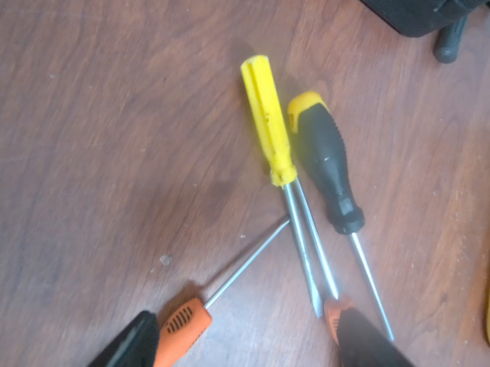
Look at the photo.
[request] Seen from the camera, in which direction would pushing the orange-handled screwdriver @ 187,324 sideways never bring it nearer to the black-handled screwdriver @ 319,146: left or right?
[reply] left
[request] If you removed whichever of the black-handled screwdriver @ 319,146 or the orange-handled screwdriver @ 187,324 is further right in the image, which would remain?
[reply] the orange-handled screwdriver
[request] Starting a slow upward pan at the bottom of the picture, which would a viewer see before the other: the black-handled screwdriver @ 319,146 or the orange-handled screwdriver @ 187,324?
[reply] the orange-handled screwdriver
